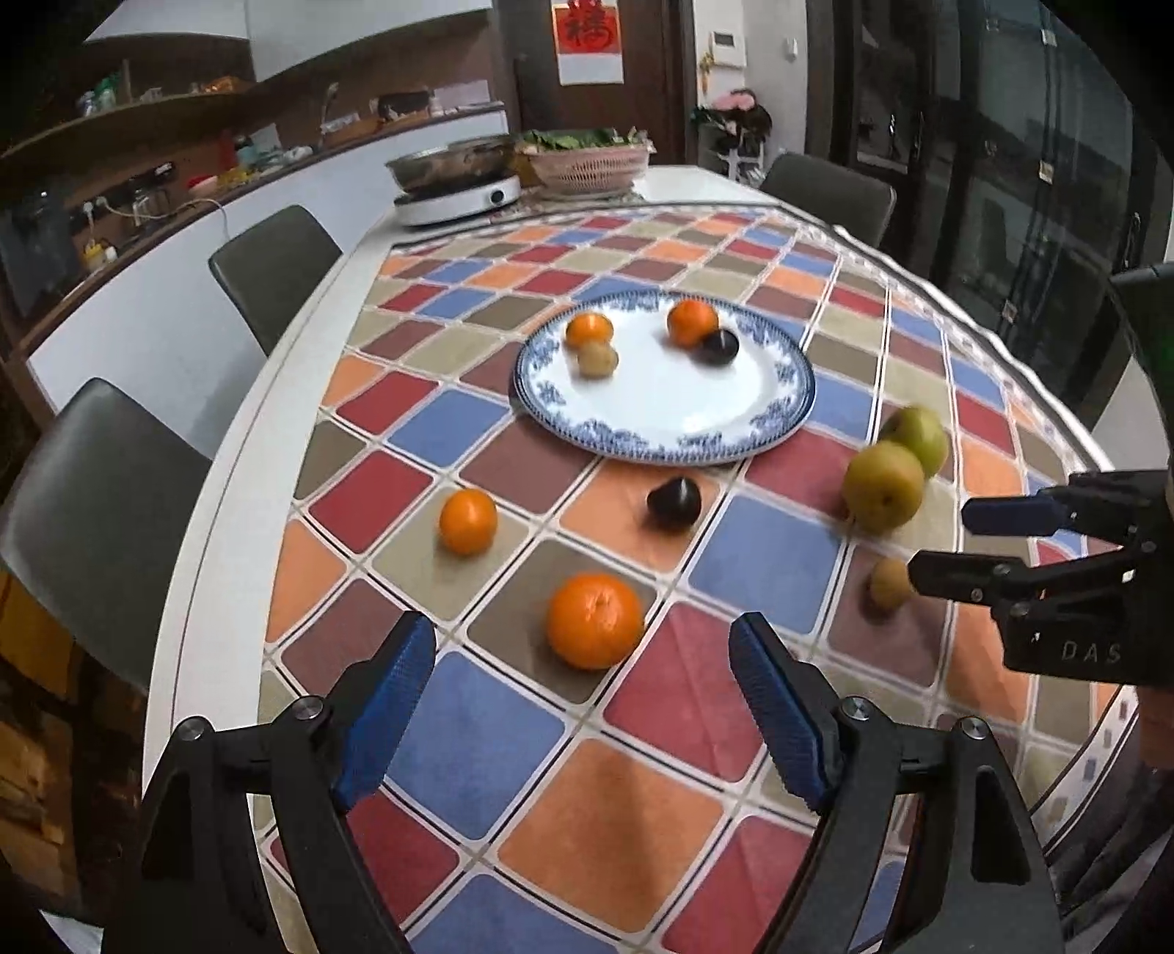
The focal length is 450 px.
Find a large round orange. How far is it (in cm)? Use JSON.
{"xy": [595, 621], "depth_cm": 17.1}
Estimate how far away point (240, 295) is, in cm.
56.1
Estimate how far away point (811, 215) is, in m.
0.69
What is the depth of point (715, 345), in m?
0.31
